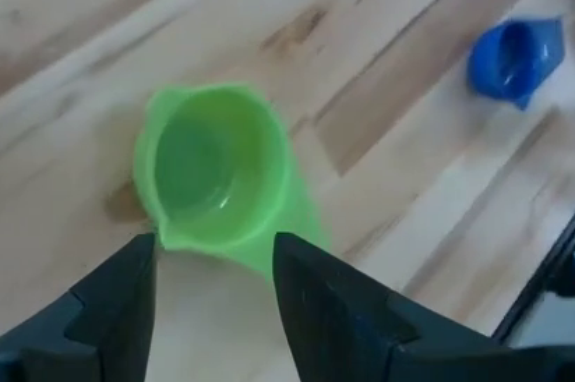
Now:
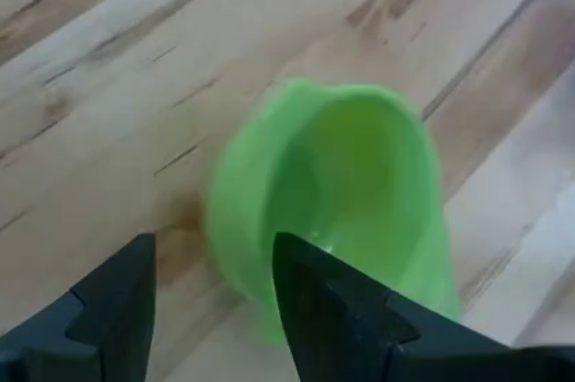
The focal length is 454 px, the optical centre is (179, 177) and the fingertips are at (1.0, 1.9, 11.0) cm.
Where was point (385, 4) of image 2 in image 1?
[291, 34]
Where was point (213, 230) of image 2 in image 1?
[139, 190]
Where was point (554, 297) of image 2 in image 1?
[443, 251]
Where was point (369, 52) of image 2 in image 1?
[280, 66]
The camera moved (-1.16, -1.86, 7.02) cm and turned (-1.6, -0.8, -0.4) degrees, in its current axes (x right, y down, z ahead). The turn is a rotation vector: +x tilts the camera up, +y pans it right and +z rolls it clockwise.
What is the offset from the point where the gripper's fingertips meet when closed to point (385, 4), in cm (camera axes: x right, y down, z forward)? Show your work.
Match in image 1: (291, 34)
Lens distortion: small
Without the rotation = (291, 34) rotated by (1.6, 0.8, 0.4) degrees = (300, 20)
Disparity in x = 300 - 385 = -85 px
Pixels from centre = 300 - 179 = 121 px
Depth = (focal length × move right - pixels from centre × move ahead) / disparity = (454 × (-1.16) - 121 × 7.02) / (-85) = (-526.64 - 849.42) / (-85) = -1376.06 / (-85) = 16.2 cm
Right of the camera ≈ 7.5 cm
Down from the camera ≈ -6.2 cm
From the fingertips = (right, down, depth) - fingertips = (7.5, -6.2, 16.2) - (1.0, 1.9, 11.0) = (6.5, -8.1, 5.2) cm
If I closed now, would that point be between the fingertips? no
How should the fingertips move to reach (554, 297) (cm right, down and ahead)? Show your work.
Match in image 1: (443, 251)
Lens distortion: small
Without the rotation = (443, 251) rotated by (1.6, 0.8, 0.4) degrees = (450, 240)
Disparity in x = 450 - 554 = -104 px
Pixels from centre = 450 - 179 = 271 px
Depth = (focal length × move right - pixels from centre × move ahead) / disparity = (454 × (-1.16) - 271 × 7.02) / (-104) = (-526.64 - 1902.42) / (-104) = -2429.06 / (-104) = 23.4 cm
Right of the camera ≈ 19.7 cm
Down from the camera ≈ 6.3 cm
From the fingertips = (right, down, depth) - fingertips = (19.7, 6.3, 23.4) - (1.0, 1.9, 11.0) = (18.7, 4.4, 12.4) cm
If I closed now, would that point be between the fingertips? no
